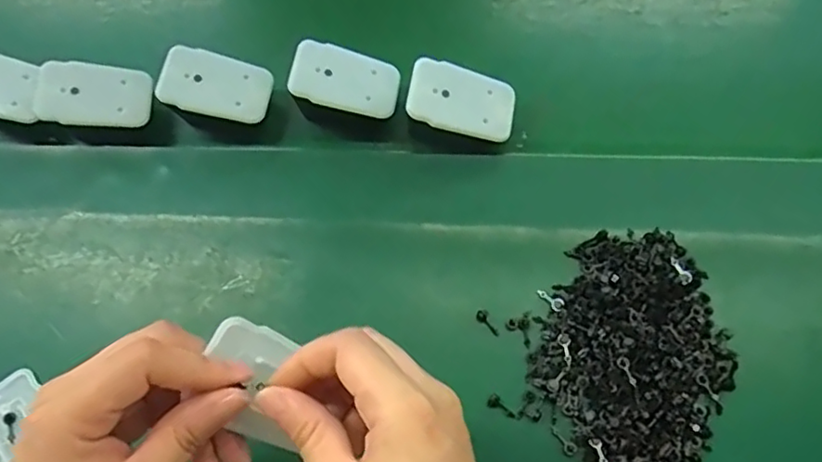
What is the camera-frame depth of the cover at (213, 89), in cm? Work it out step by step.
Opposite edges: (161, 71), (269, 100)
True size parallel to the image plane ~ 7.3 cm
Apparent size = sqrt((269 - 161)**2 + (100 - 71)**2) = 112 px
Focal length ~ 590 px
Depth = focal length * true size / apparent size = 590 * 7.3 / 112 = 38.5 cm
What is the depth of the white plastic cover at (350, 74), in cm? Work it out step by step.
Opposite edges: (291, 67), (398, 93)
True size parallel to the image plane ~ 7.0 cm
Apparent size = sqrt((398 - 291)**2 + (93 - 67)**2) = 110 px
Depth = focal length * true size / apparent size = 590 * 7.0 / 110 = 37.5 cm
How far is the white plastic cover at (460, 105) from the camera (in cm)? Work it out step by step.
Opposite edges: (409, 87), (513, 112)
True size parallel to the image plane ~ 6.7 cm
Apparent size = sqrt((513 - 409)**2 + (112 - 87)**2) = 107 px
Depth = focal length * true size / apparent size = 590 * 6.7 / 107 = 36.9 cm
